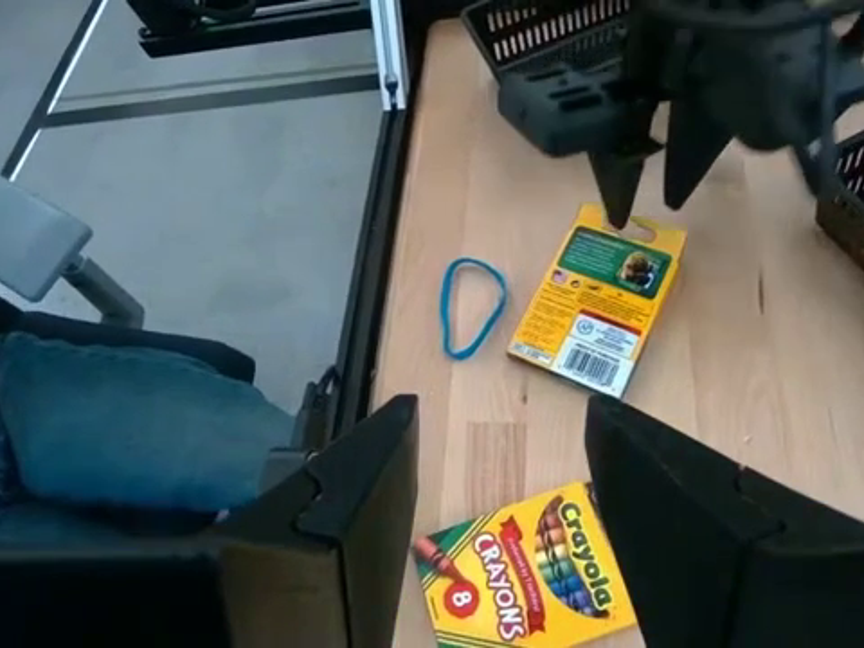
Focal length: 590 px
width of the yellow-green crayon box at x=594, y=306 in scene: 7.1 centimeters
